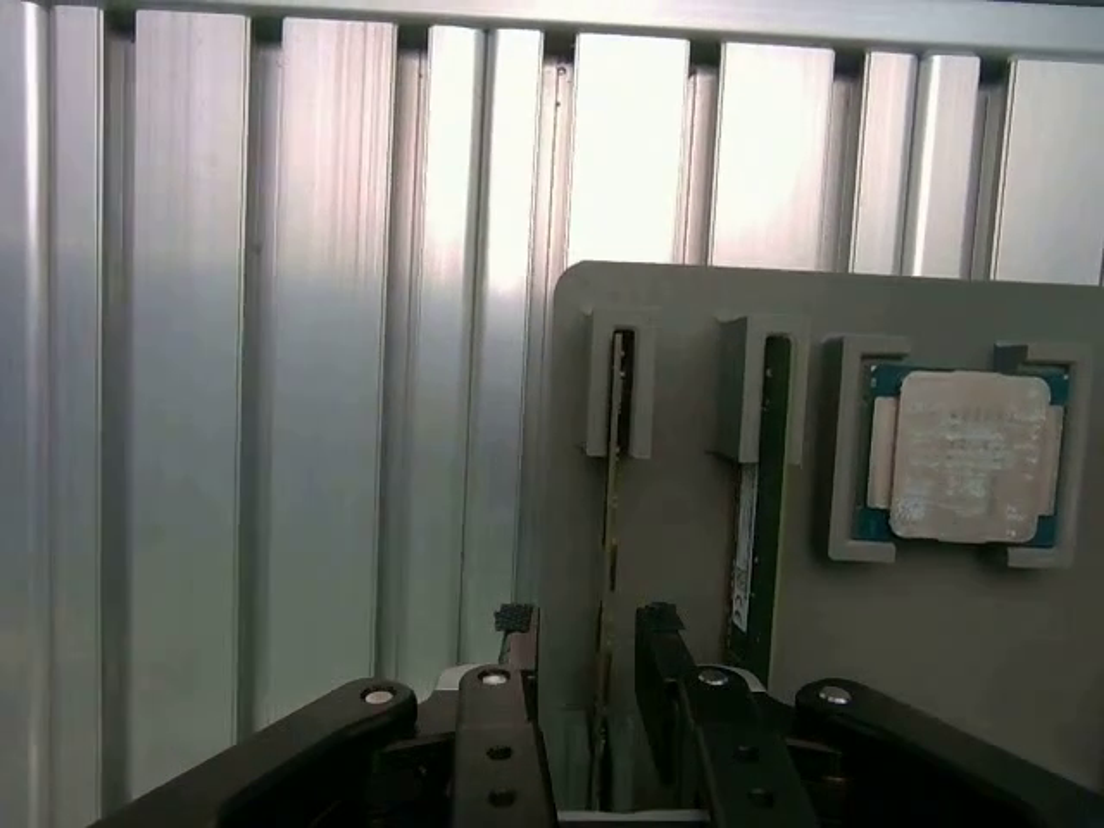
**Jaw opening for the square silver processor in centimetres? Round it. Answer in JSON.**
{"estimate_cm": 4}

